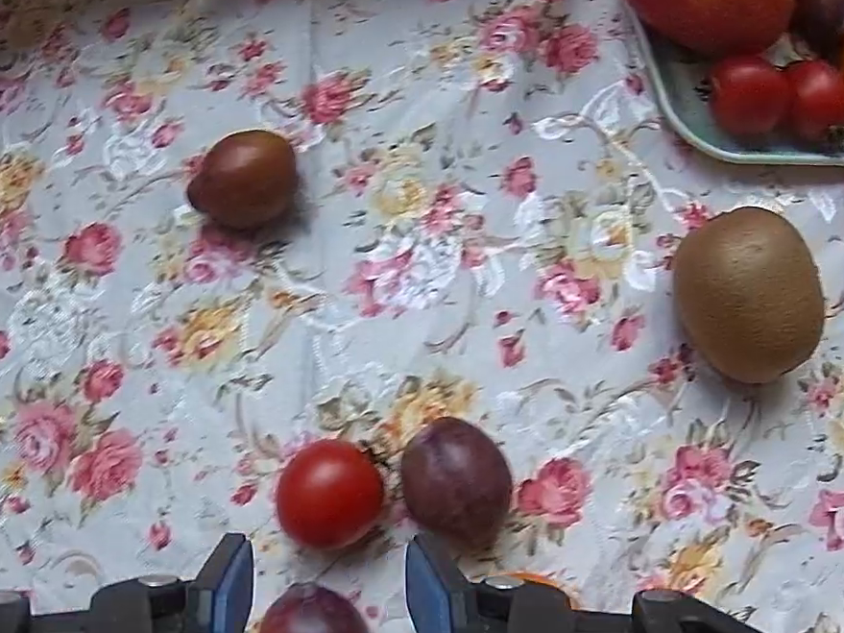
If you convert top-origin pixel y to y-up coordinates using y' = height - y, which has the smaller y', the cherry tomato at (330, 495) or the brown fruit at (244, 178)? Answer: the cherry tomato
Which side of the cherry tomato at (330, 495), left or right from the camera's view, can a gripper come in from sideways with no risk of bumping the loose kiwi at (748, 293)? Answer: left
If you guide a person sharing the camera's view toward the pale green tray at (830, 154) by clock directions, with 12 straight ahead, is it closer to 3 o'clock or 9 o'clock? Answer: 3 o'clock
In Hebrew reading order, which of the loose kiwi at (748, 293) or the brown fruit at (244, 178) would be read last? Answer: the brown fruit
